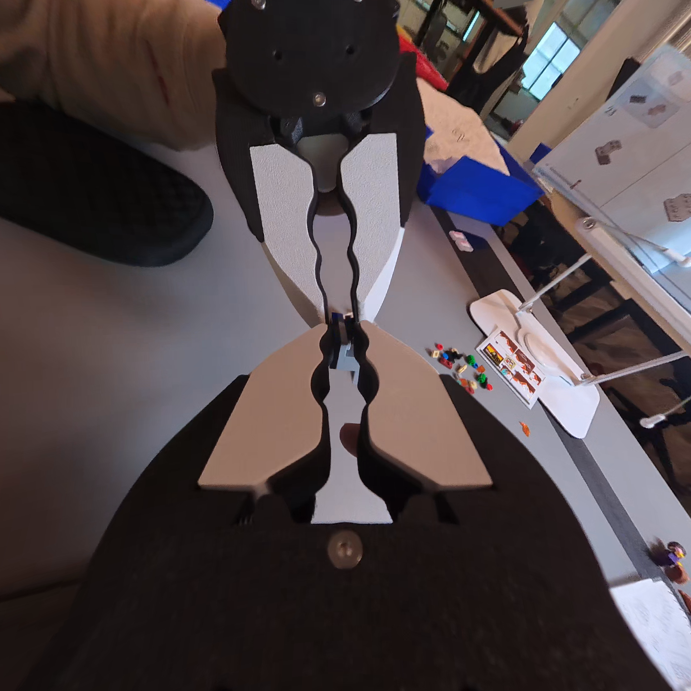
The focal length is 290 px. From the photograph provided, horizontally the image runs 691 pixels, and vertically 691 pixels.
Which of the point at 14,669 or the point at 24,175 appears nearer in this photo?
the point at 14,669

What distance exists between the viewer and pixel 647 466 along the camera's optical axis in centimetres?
41.5

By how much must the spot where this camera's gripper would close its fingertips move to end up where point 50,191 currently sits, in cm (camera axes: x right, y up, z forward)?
(-21.6, 10.4, 6.8)

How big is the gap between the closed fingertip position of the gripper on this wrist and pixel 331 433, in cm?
11.8

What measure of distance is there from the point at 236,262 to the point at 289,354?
21.3cm

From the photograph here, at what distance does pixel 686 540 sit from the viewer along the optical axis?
361 millimetres

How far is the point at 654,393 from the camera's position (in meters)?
2.568

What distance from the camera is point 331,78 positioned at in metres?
0.123

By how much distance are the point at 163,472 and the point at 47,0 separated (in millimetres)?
349

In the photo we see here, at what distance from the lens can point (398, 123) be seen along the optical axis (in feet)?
0.426

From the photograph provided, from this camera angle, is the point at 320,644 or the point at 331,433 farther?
the point at 331,433

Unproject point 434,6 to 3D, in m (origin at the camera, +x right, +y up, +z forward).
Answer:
(0.837, 3.189, 2.725)

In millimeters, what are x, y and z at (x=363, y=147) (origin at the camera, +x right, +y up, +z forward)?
(8, 89, 131)

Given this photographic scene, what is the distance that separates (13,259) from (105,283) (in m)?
0.052

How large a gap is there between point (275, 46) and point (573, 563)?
0.620 ft

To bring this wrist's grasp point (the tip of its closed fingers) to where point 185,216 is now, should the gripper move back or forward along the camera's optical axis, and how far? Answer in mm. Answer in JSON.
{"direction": "forward", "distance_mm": 115}

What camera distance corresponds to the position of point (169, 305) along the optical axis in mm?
228

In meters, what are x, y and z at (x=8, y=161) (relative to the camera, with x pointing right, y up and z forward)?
(-0.244, 0.134, 0.210)

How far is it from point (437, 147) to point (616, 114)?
0.287 m

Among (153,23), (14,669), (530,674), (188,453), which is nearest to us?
(530,674)

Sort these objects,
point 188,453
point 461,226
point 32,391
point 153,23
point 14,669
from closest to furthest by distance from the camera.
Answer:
1. point 188,453
2. point 14,669
3. point 32,391
4. point 153,23
5. point 461,226

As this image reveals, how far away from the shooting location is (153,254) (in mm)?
233

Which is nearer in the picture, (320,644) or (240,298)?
(320,644)

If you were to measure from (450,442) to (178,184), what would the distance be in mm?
325

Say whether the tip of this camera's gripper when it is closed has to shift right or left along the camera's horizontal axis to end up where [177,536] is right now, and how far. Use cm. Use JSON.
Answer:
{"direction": "left", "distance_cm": 3.1}

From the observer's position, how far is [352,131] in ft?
0.437

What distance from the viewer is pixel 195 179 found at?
1.039ft
